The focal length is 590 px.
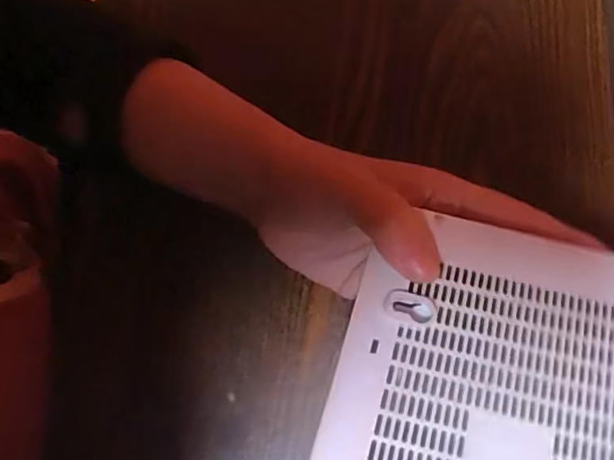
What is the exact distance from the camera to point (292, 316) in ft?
1.036

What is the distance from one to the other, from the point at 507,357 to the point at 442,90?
0.183 meters

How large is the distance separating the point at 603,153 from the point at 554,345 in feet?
0.513

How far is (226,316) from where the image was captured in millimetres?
321

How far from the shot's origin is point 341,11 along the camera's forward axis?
352 mm

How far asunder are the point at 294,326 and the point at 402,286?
0.122 meters

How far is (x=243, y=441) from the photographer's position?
307mm

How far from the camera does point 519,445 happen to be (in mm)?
183

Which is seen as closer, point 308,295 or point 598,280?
point 598,280

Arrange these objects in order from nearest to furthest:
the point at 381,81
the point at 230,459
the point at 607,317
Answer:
the point at 607,317
the point at 230,459
the point at 381,81

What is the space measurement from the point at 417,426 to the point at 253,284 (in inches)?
5.84

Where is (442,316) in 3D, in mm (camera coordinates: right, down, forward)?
(47, 29, 201)

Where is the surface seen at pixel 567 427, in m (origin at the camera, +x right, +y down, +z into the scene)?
(0.084, 0.063, 0.183)

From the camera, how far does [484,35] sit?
0.331 meters

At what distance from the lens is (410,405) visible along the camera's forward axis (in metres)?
0.191

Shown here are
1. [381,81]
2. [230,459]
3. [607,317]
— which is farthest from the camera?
[381,81]

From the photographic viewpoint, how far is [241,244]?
12.59 inches

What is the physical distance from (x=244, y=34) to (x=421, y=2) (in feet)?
0.354

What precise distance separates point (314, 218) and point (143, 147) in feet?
0.318

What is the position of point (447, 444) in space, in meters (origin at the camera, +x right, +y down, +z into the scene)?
(0.045, 0.067, 0.185)

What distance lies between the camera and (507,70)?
1.049ft
